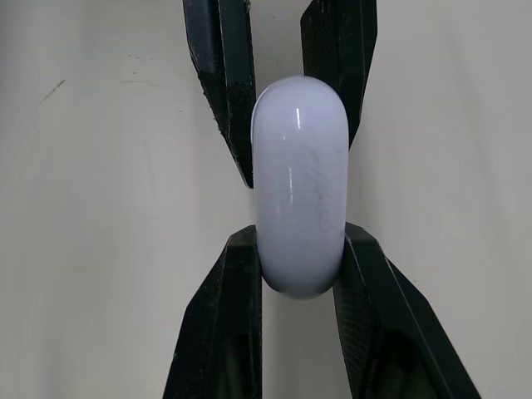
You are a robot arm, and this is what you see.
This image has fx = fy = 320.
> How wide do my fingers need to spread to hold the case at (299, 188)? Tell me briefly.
My estimate is 2.1cm.
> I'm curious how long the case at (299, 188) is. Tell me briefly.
My estimate is 5.1cm.
